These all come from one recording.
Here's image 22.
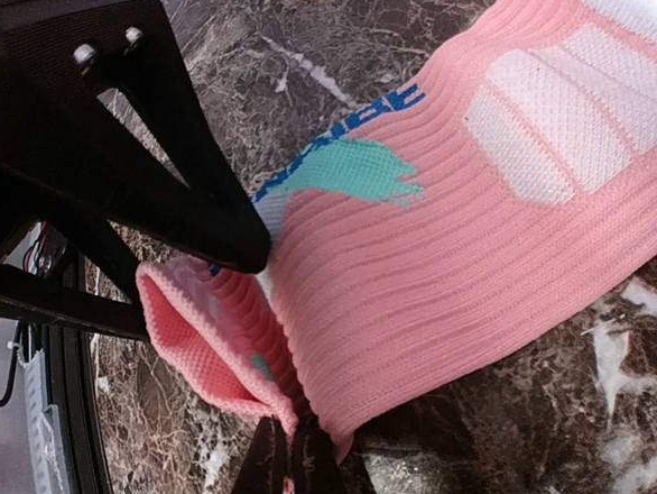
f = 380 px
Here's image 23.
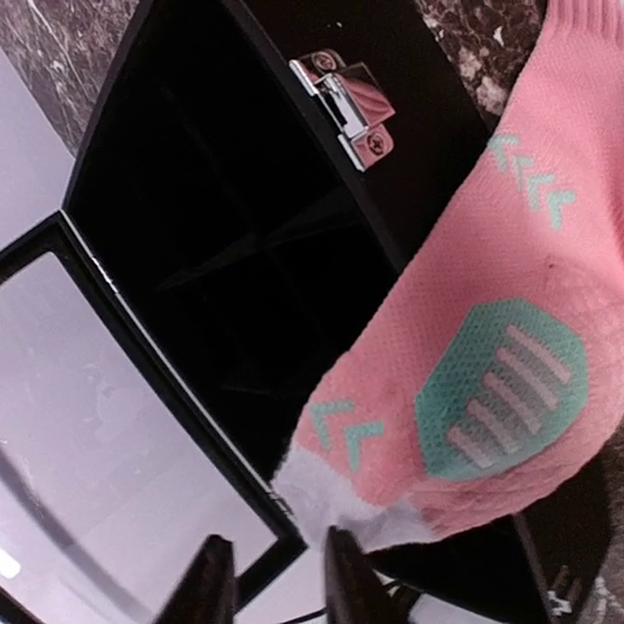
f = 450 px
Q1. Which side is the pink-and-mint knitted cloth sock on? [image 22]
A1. Right

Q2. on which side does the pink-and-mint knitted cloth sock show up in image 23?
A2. Right

